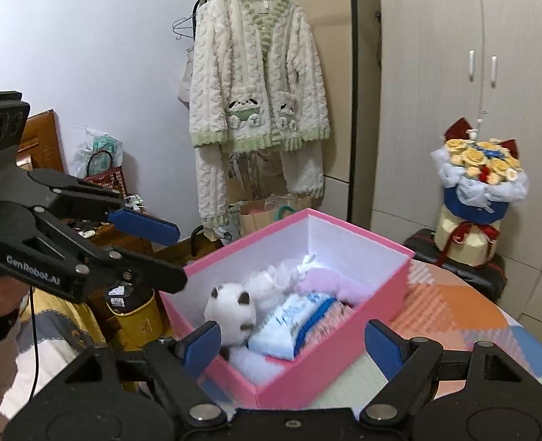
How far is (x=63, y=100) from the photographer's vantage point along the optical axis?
1098 mm

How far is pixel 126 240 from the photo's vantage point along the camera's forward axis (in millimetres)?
1174

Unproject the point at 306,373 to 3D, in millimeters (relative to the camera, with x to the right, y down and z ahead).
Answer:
(34, 147, 262)

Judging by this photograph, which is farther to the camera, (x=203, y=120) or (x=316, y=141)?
(x=316, y=141)

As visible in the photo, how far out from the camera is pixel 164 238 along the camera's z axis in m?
0.23

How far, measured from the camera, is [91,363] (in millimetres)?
72

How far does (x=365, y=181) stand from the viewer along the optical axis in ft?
4.46

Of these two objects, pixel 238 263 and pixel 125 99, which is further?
pixel 125 99

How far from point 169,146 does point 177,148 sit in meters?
0.05

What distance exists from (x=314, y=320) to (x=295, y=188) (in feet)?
3.40

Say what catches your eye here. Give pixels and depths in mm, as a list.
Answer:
- pink box [289,384]: 246 mm
- blue-white tissue pack [289,324]: 373 mm
- flower bouquet [481,184]: 576 mm
- fluffy jacket [257,96]: 1015 mm

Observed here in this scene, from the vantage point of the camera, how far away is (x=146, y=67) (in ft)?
4.26

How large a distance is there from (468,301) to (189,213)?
1.59 meters

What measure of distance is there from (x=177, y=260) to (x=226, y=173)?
2.718ft

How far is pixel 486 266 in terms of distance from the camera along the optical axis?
28.31 inches

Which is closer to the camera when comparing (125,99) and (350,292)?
(350,292)

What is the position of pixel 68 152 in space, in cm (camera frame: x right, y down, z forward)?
(-100.5, -36.6, 120.8)

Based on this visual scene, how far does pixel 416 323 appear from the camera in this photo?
1.325 feet
